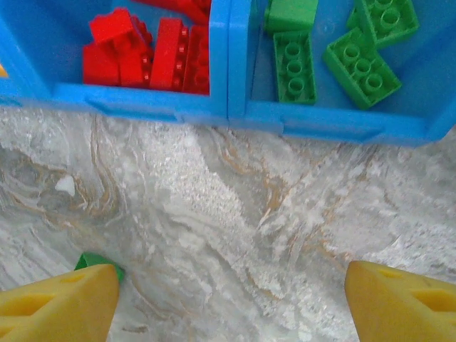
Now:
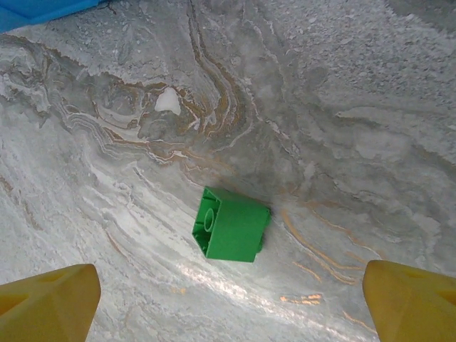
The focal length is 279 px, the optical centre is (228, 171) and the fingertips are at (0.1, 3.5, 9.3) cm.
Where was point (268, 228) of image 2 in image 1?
[121, 282]
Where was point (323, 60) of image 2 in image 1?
[169, 184]
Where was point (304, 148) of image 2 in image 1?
[150, 235]
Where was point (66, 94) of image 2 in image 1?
out of view
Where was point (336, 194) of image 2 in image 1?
[164, 265]
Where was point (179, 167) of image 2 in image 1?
[67, 233]
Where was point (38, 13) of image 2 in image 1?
out of view
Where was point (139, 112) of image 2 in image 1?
[41, 187]
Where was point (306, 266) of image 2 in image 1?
[141, 308]
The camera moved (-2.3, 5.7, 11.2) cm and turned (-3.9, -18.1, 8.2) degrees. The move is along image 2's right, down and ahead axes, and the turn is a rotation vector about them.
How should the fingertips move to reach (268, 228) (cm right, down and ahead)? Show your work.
Same point in image 1: (121, 282)
Lens distortion: small
Corrected for the turn = (121, 282) rotated by (3.9, 18.1, -8.2) degrees = (229, 262)
Shift in x = 229 - 268 = -39 px
Pixels from centre = 229 - 228 = 1 px
Depth = (focal length * move right - pixels from centre * move ahead) / shift = (279 * (-2.3) - 1 * 11.2) / (-39) = (-641.7 - 11.2) / (-39) = -652.9 / (-39) = 16.7 cm
Right of the camera = (x - centre x) * depth / focal length = (268 - 228) * 16.7 / 279 = 2.4 cm
Down from the camera = (y - centre y) * depth / focal length = (228 - 171) * 16.7 / 279 = 3.4 cm
From the fingertips = (right, down, depth) - fingertips = (2.4, 3.4, 16.7) - (0.1, 3.5, 9.3) = (2.3, -0.1, 7.4) cm
Between the fingers? no
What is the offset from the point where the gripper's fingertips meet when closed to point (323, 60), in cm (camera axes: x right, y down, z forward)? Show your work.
Same point in image 1: (169, 184)
Lens distortion: small
Corrected for the turn = (169, 184) rotated by (3.9, 18.1, -8.2) degrees = (259, 167)
Shift in y = 167 - 60 = 107 px
Pixels from centre = 167 - 171 = -4 px
Depth = (focal length * move down - pixels from centre * move ahead) / shift = (279 * 5.7 - (-4) * 11.2) / 107 = (1590.3 - (-44.8)) / 107 = 1635.1 / 107 = 15.3 cm
Right of the camera = (x - centre x) * depth / focal length = (323 - 228) * 15.3 / 279 = 5.2 cm
Down from the camera = (y - centre y) * depth / focal length = (60 - 171) * 15.3 / 279 = -6.1 cm
From the fingertips = (right, down, depth) - fingertips = (5.2, -6.1, 15.3) - (0.1, 3.5, 9.3) = (5.1, -9.6, 6.0) cm
Between the fingers? no
